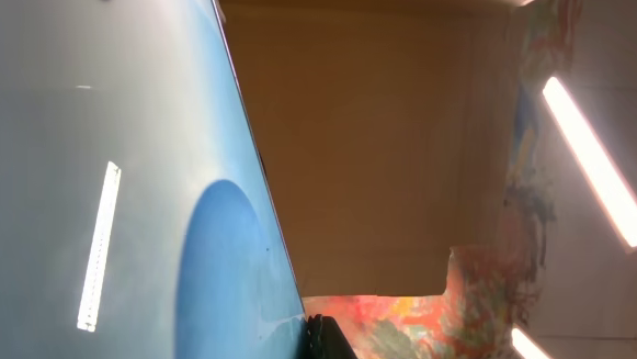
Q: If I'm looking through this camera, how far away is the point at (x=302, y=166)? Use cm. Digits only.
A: 81
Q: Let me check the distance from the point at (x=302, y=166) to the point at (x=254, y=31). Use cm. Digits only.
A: 29
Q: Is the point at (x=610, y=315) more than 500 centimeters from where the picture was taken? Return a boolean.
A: false
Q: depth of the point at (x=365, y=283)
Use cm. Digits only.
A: 94
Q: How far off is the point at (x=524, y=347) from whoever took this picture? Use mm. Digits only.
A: 2597
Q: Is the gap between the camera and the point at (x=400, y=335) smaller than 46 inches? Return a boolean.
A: false
